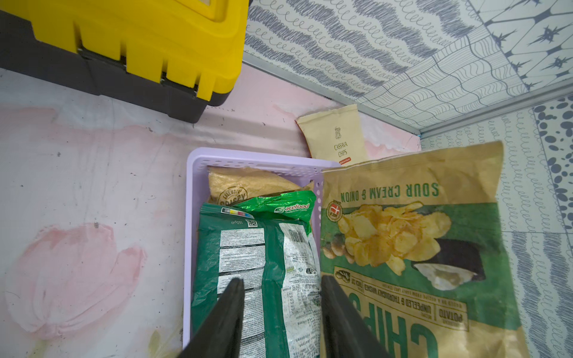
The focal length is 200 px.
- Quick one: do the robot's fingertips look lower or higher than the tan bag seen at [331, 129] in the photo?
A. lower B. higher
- A
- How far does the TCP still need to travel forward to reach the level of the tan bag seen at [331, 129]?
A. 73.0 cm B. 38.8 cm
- B
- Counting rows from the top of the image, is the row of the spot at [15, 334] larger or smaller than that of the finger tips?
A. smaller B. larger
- B
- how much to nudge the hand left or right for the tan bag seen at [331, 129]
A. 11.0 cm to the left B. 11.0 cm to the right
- B
